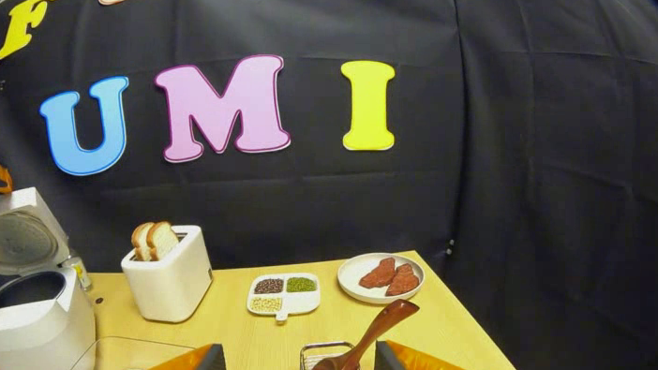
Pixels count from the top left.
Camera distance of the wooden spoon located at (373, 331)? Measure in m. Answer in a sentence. Seen from the camera, the wooden spoon located at (373, 331) lies at a depth of 0.299 m.
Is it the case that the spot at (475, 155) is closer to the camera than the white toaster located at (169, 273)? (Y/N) N
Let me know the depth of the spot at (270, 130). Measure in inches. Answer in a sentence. The range from the camera to the spot at (270, 130) is 31.5 in.
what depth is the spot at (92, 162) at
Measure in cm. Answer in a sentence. From where the picture was taken, the spot at (92, 162) is about 66.1 cm away.
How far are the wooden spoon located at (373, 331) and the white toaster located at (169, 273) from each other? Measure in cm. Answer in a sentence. The wooden spoon located at (373, 331) and the white toaster located at (169, 273) are 39.6 cm apart.
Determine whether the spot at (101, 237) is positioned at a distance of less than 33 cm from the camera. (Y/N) N
